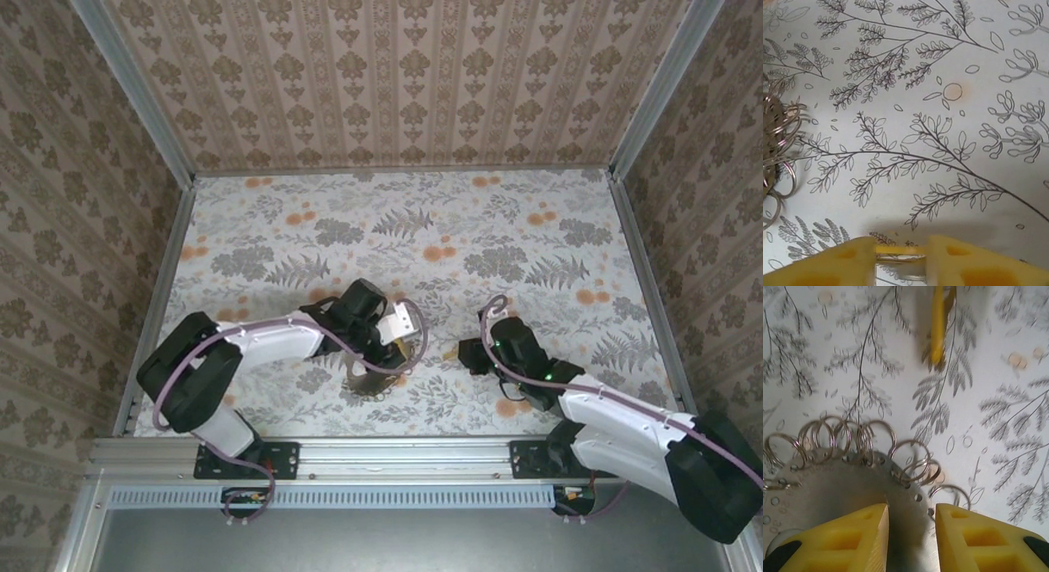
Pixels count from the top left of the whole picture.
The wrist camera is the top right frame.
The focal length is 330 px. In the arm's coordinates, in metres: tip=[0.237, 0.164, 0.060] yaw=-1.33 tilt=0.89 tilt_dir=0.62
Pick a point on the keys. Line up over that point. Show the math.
Keys: at (898, 256)
Spot straight below the gripper: (949, 250)
Gap right in the image ≈ -0.023 m
Gap up in the image ≈ -0.002 m
Image right, in the arm's axes = (cos(yaw), sin(yaw)) = (cos(-1.33), sin(-1.33)) = (0.238, -0.971)
Image up, in the arm's axes = (-sin(yaw), cos(yaw)) = (0.971, 0.238)
Move = gap right * image right + gap up * image up = -0.023 * (0.238, -0.971) + (-0.002) * (0.971, 0.238) = (-0.007, 0.022) m
Target = tip + move = (0.237, 0.164) + (-0.007, 0.022) = (0.230, 0.186) m
Length of the move = sqrt((-0.007)^2 + 0.022^2) = 0.023 m
Lined up before the move (within 0.02 m)? 0.023 >= 0.02, so no
